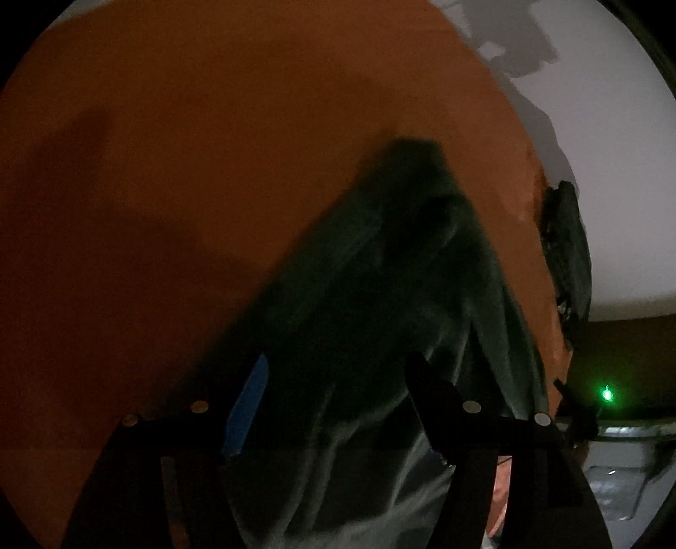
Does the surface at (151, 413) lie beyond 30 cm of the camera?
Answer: no
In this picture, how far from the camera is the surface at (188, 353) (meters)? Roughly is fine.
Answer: 0.16 m
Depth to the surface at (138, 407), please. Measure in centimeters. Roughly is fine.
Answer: 14 cm
